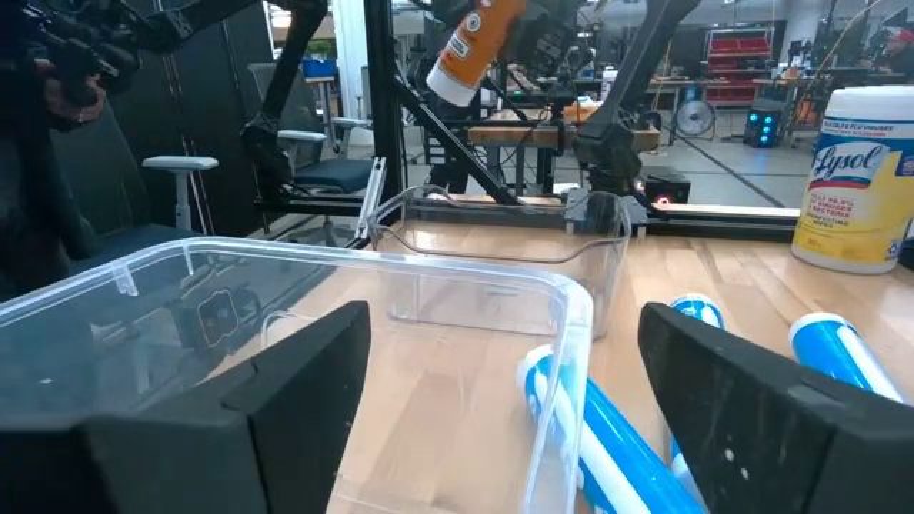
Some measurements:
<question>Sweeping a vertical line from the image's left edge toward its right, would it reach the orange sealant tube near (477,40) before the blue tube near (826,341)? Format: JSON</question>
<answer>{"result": "yes"}</answer>
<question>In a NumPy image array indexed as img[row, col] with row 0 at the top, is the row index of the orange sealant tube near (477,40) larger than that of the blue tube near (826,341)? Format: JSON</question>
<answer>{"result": "no"}</answer>
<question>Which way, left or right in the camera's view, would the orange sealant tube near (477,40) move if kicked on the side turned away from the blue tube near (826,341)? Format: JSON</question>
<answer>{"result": "right"}</answer>
